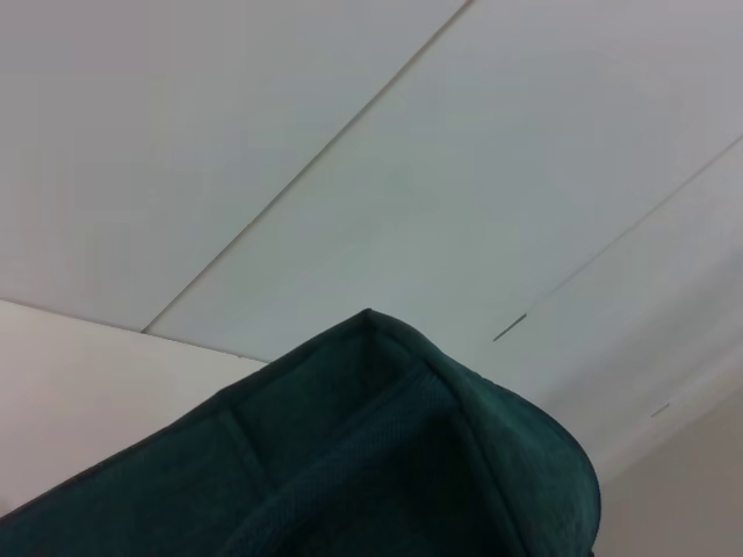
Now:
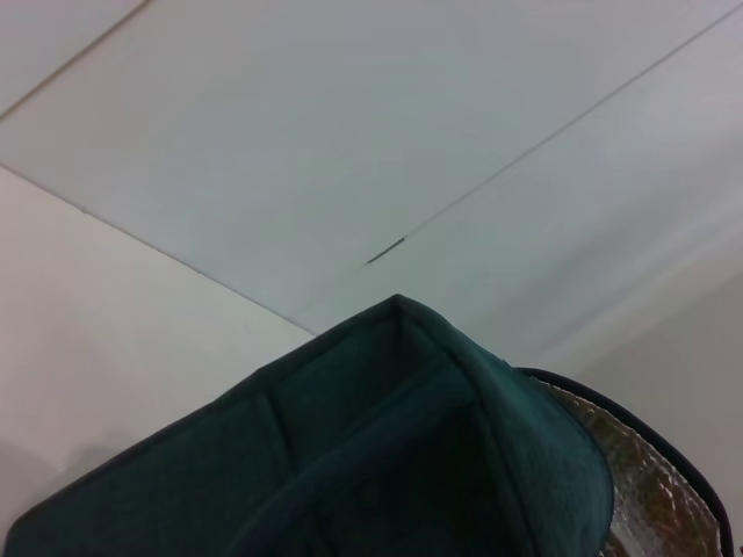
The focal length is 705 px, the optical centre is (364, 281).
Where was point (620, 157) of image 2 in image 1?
[741, 201]
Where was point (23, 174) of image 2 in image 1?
[187, 340]
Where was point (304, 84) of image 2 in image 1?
[408, 223]
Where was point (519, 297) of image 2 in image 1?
[656, 338]
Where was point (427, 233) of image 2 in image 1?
[546, 306]
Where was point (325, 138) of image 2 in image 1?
[433, 257]
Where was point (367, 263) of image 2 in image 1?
[490, 342]
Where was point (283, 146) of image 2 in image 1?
[397, 271]
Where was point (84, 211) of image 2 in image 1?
[236, 355]
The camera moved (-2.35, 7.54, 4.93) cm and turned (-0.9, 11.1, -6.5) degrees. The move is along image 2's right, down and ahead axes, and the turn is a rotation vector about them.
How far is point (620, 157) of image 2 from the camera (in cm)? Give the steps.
Same point in image 1: (741, 201)
Lens distortion: small
Without the rotation = (741, 201) rotated by (0.9, -11.1, 6.5) degrees = (587, 229)
Shift in y = 229 - 157 = 72 px
Pixels from centre = 229 - 281 = -52 px
Depth = (focal length · move down - pixels from centre · move ahead) / shift = (705 · 7.54 - (-52) · 4.93) / 72 = (5315.7 - (-256.36)) / 72 = 5572.06 / 72 = 77.4 cm
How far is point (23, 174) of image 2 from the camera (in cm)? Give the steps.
Same point in image 1: (187, 340)
Lens distortion: small
Without the rotation = (187, 340) rotated by (0.9, -11.1, 6.5) degrees = (27, 303)
Shift in y = 303 - 174 = 129 px
Pixels from centre = 303 - 281 = 22 px
Depth = (focal length · move down - pixels from centre · move ahead) / shift = (705 · 7.54 - 22 · 4.93) / 129 = (5315.7 - 108.46) / 129 = 5207.24 / 129 = 40.4 cm
